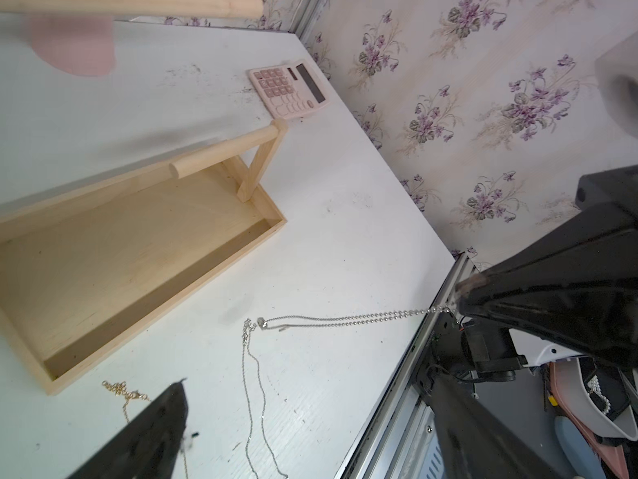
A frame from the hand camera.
From the end effector fingertips to the jewelry display stand seen at <73, 270> it is 12.4 inches.
